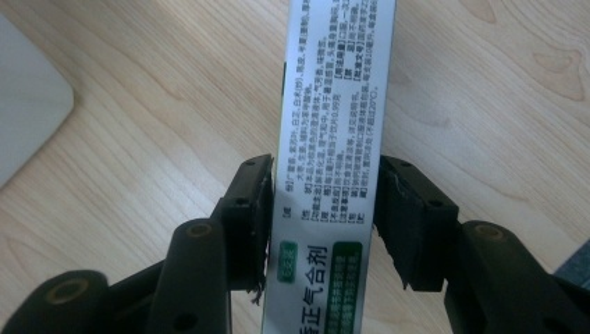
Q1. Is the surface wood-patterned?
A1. Yes, it is.

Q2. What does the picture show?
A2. A black gripper holds a long white box with green accents and Chinese text above a light wood-grain surface.

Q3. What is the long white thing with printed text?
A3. It is a box, apparently medicine packaging, with Chinese text.

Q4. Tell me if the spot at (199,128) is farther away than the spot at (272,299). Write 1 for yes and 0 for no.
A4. 1

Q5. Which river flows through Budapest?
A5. The Danube

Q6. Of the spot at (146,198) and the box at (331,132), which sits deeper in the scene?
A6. spot at (146,198)

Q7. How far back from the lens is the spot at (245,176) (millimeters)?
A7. 90

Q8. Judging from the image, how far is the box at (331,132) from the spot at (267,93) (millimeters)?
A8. 99

